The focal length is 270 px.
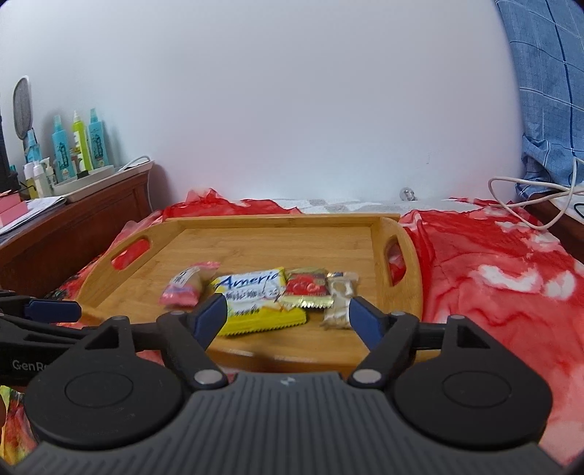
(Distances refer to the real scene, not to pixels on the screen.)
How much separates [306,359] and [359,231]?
9.31 inches

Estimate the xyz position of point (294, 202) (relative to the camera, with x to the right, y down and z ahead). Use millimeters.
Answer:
(11, -64, 572)

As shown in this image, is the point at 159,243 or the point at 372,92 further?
the point at 372,92

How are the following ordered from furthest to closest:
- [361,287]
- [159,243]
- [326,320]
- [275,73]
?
[275,73], [159,243], [361,287], [326,320]

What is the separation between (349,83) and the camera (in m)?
0.517

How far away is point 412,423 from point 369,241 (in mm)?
306

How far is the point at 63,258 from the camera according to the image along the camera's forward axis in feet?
1.272

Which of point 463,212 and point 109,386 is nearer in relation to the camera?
point 109,386

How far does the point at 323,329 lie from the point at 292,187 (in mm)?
474

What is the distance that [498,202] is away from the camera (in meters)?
0.500

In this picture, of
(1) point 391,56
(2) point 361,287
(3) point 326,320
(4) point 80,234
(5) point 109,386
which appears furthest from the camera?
(1) point 391,56

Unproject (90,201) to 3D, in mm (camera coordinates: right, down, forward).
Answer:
(-410, -66, 452)

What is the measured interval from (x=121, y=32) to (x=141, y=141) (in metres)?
0.376

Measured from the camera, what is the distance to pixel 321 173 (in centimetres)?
61.5

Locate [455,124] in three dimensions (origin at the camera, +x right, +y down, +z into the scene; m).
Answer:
(0.375, -0.243, 0.496)

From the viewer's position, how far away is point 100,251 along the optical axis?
0.488m

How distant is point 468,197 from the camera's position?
553 millimetres

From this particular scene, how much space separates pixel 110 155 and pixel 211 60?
457mm

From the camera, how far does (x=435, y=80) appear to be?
46.5 centimetres

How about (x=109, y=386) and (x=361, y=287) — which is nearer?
(x=109, y=386)

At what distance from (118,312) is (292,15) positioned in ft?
2.116

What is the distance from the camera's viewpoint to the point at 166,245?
0.394 m

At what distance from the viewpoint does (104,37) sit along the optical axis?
1.779ft
